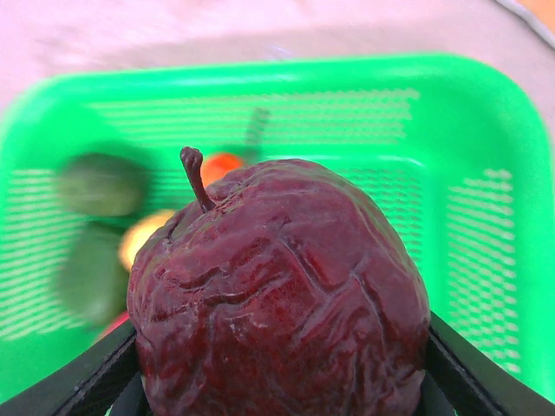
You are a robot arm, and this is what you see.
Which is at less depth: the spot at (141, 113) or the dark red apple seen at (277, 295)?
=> the dark red apple seen at (277, 295)
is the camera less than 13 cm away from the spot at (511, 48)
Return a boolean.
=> False
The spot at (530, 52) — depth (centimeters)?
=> The spot at (530, 52) sits about 28.4 cm away.
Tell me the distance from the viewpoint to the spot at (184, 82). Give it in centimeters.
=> The camera is 22.3 cm from the spot at (184, 82).
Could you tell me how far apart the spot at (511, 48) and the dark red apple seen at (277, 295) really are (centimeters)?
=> It comes to 33.5 cm.
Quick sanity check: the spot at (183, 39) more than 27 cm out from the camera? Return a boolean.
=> True
